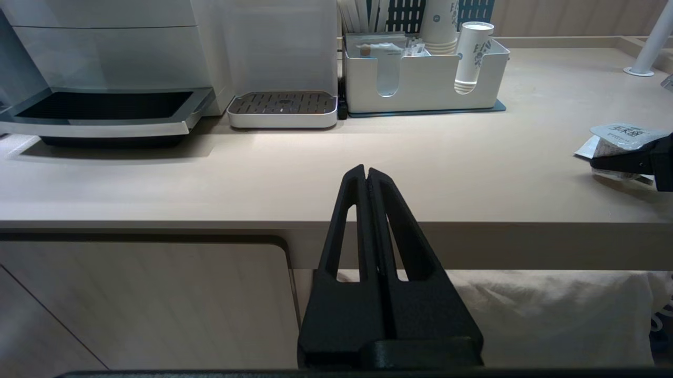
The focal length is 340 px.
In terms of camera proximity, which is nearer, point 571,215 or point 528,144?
point 571,215

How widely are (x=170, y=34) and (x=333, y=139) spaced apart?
29.9 centimetres

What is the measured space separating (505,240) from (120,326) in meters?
0.621

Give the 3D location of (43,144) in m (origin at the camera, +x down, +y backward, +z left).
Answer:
(-0.082, -0.568, 0.486)

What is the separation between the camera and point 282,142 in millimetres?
556

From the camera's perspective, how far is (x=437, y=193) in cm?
44.8

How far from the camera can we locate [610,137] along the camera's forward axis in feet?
1.444

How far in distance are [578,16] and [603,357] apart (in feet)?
2.746

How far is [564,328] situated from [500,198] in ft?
1.564

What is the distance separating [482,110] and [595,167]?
224 mm

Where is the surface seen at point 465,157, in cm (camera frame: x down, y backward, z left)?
(-5.4, -51.4, -19.6)

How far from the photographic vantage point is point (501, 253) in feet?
1.435

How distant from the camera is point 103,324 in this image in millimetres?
577

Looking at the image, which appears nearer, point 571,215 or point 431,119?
point 571,215

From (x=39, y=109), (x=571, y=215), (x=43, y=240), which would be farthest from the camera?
(x=39, y=109)

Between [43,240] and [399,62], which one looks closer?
[43,240]

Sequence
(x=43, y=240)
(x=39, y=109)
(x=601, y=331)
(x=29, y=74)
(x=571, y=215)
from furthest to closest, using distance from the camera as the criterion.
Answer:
(x=601, y=331) → (x=29, y=74) → (x=39, y=109) → (x=43, y=240) → (x=571, y=215)

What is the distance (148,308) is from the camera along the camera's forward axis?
538 mm

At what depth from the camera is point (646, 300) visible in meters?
0.680

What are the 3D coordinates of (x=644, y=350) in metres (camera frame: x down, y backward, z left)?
(0.327, -0.703, -0.642)

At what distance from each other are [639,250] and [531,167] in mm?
162

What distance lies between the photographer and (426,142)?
0.548 metres

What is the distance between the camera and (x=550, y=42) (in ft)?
2.999
